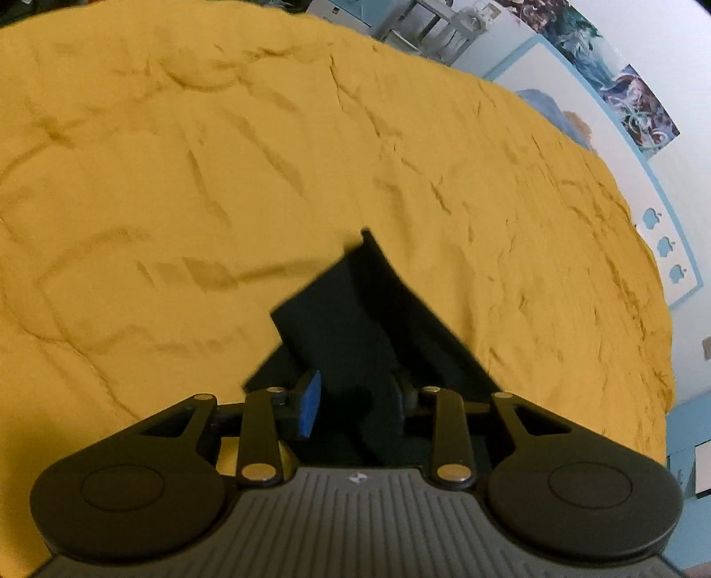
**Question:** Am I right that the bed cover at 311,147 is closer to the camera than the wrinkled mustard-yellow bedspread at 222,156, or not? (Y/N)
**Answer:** N

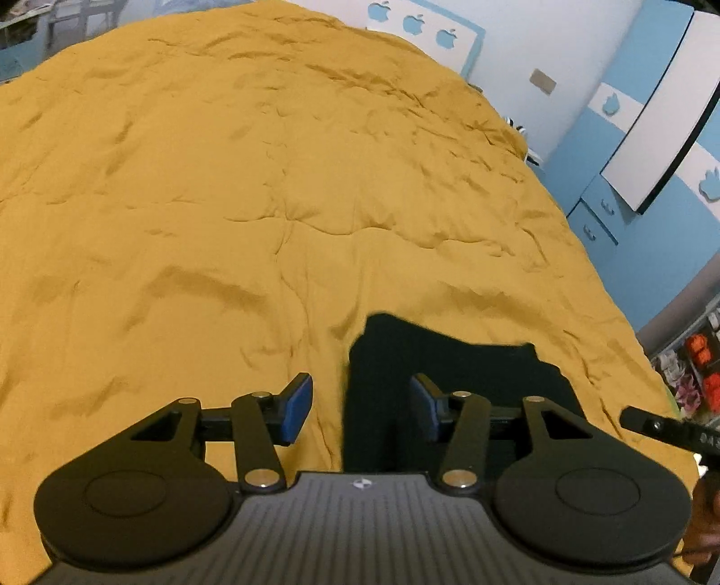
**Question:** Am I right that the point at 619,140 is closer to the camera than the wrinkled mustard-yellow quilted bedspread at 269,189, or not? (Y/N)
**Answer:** N

